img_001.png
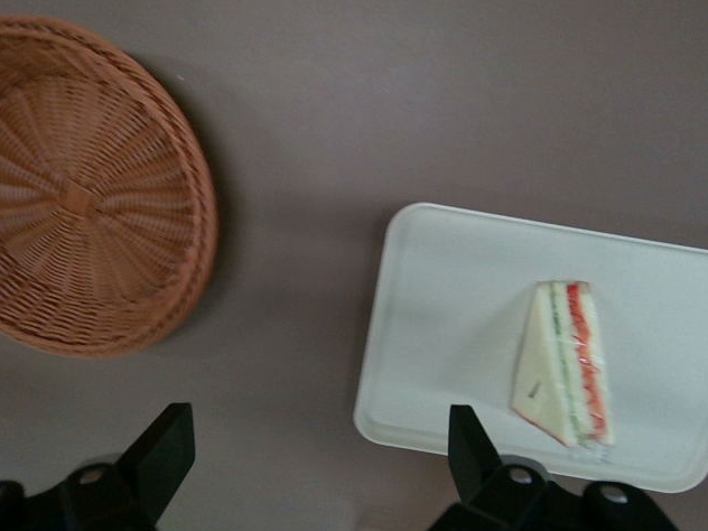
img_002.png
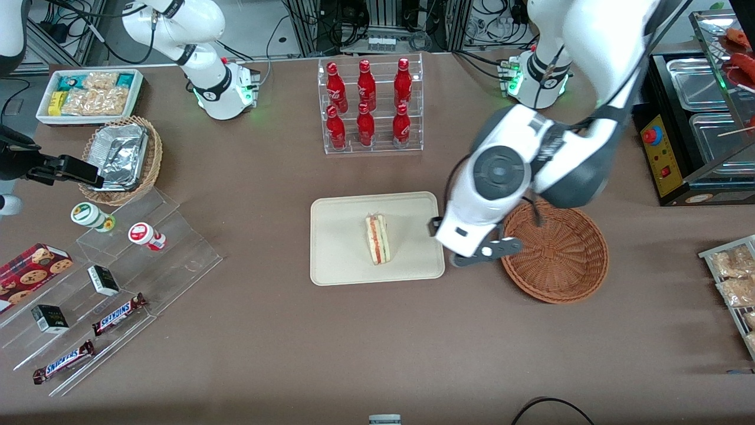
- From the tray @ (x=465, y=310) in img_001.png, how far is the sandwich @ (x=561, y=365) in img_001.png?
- 9.9cm
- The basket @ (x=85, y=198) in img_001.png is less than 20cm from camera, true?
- no
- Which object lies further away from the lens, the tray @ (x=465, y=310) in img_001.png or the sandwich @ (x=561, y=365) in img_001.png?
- the tray
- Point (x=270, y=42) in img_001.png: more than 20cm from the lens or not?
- yes
